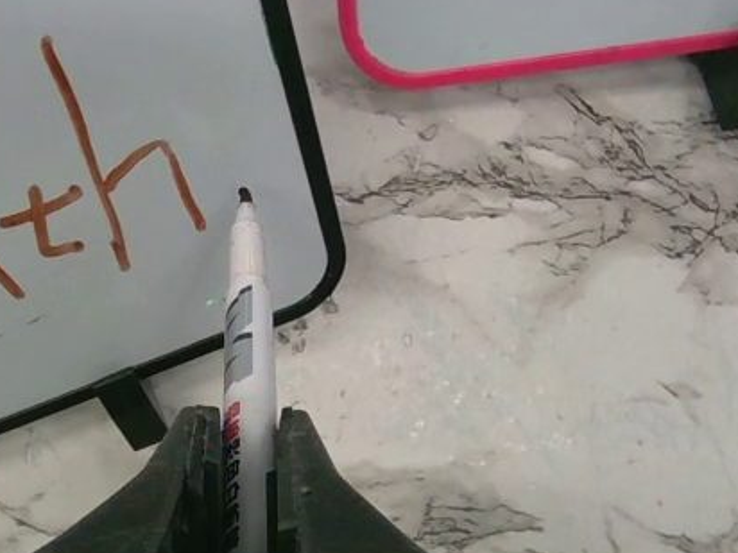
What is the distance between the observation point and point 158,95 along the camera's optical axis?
0.178m

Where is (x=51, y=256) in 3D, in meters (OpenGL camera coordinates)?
(-0.082, 0.005, -0.193)

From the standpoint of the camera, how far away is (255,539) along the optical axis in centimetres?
10.8

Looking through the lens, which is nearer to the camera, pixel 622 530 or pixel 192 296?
pixel 192 296

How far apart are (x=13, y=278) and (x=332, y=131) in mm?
129

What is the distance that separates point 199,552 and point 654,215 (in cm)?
23.3

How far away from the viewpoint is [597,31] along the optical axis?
26.9 centimetres

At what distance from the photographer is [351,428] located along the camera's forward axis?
0.850 ft

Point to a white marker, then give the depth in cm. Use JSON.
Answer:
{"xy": [242, 323], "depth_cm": 15.5}

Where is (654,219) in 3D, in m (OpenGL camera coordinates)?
(0.099, 0.019, -0.287)

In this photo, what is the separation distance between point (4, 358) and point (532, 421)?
0.559 feet

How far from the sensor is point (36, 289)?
7.74 inches

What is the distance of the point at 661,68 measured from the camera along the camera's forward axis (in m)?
0.300

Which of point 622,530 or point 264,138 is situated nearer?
point 264,138

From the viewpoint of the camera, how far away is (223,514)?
0.374 feet

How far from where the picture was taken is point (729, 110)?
0.284 meters

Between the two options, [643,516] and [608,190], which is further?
[608,190]

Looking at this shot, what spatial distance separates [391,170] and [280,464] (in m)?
0.181
